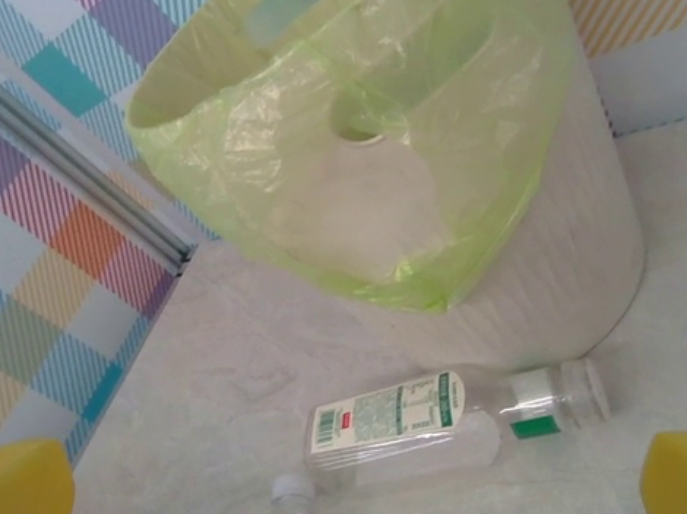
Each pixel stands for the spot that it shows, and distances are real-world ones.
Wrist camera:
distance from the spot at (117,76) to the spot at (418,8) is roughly 22.0 in
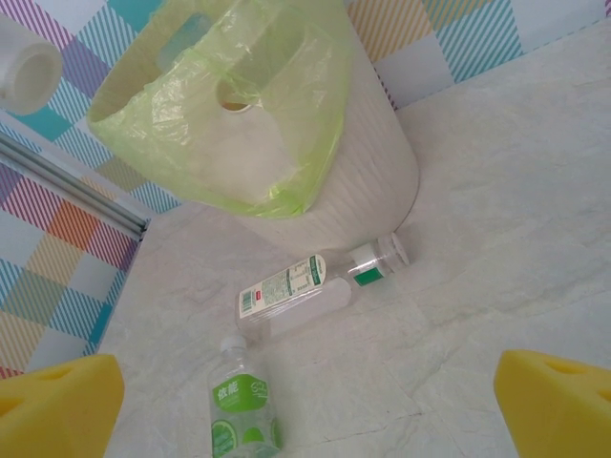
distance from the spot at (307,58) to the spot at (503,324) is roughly 10.9 in
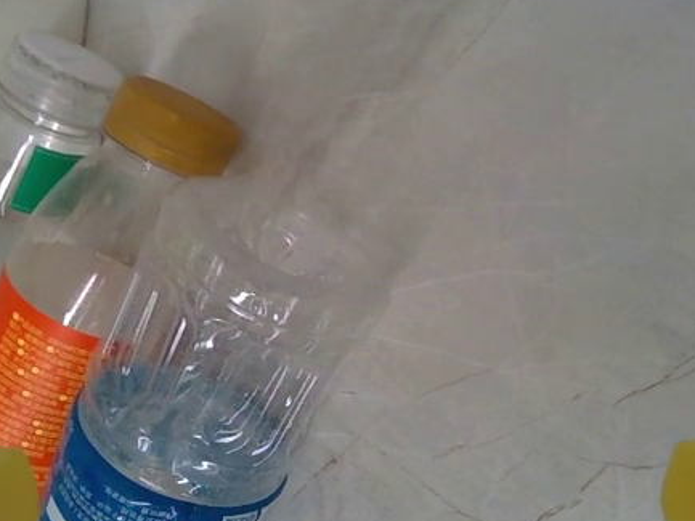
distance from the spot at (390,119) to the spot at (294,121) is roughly 1.4 in
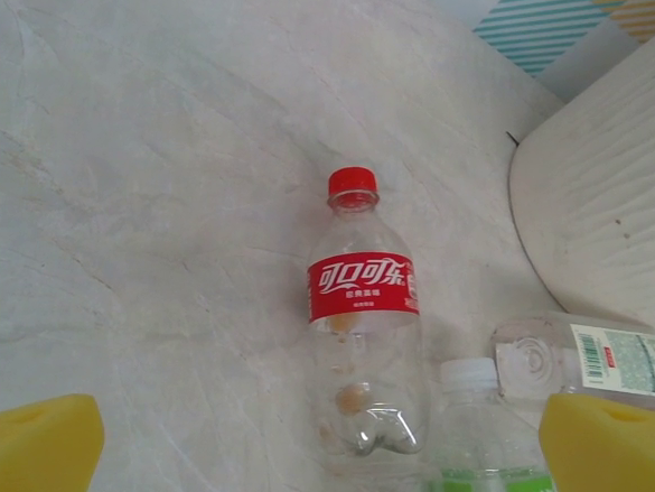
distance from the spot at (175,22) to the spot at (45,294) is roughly 8.0 in
